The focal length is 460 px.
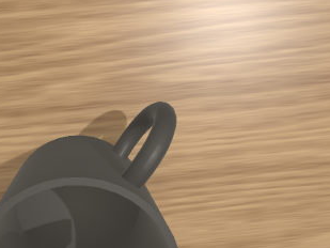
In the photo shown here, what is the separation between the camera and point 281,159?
0.995ft

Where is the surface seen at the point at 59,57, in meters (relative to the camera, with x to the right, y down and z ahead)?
(-0.062, -0.040, 0.272)

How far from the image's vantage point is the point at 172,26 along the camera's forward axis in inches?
11.09

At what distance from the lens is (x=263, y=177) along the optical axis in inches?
11.91

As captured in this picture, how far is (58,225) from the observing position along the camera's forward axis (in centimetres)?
27.9

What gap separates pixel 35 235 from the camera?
0.28m

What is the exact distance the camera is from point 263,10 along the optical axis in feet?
0.95

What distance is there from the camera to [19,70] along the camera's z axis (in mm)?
268

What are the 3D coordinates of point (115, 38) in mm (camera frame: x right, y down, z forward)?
(-30, -50, 276)

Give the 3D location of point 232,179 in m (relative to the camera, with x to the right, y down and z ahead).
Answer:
(0.042, 0.035, 0.299)

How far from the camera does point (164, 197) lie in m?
0.29

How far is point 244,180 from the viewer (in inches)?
11.83
